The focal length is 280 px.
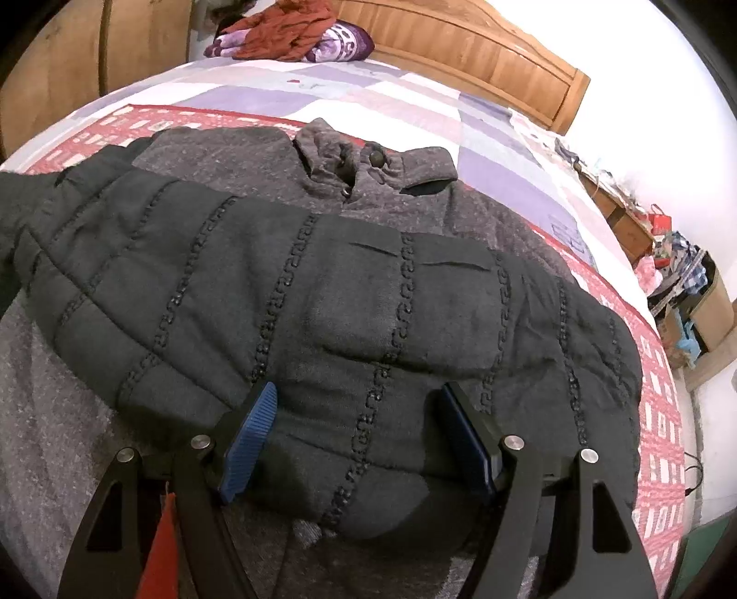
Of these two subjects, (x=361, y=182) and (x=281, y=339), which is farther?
(x=361, y=182)

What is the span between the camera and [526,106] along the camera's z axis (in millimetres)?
1141

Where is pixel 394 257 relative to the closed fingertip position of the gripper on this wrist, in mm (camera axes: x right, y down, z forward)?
(16, -63, 8)

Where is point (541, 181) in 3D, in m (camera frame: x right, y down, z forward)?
(0.470, -0.338, 0.568)

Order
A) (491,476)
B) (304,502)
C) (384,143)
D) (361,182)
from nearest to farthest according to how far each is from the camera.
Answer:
1. (491,476)
2. (304,502)
3. (361,182)
4. (384,143)

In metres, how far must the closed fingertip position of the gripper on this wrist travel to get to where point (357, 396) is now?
0.021

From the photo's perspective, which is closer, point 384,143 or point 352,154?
point 352,154

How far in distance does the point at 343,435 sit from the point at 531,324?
110mm

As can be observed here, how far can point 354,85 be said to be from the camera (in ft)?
2.270

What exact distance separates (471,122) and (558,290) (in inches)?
35.90

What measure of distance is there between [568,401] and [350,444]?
0.113 m

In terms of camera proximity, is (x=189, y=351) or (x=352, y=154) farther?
(x=352, y=154)

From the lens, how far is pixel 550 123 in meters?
1.152

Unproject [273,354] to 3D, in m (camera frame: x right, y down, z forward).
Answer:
(-0.037, 0.018, 0.115)

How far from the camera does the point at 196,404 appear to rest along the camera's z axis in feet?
0.337

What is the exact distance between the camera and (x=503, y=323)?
0.418 feet

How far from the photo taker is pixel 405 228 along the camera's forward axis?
20.9cm

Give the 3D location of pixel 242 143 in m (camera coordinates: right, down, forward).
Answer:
(-0.122, -0.174, 0.235)

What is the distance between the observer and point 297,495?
0.087 meters

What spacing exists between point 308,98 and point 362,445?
67.2 cm

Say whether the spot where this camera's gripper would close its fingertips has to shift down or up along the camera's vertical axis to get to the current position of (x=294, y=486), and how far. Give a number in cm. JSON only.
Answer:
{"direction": "down", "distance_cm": 2.8}

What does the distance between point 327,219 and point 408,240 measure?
0.045m

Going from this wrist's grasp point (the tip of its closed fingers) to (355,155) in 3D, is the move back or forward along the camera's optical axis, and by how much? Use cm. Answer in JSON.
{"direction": "forward", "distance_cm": 8.9}

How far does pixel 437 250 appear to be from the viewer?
143 millimetres

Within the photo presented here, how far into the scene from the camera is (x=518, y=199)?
0.412 metres

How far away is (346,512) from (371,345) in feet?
0.222

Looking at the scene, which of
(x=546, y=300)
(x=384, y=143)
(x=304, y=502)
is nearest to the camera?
(x=304, y=502)
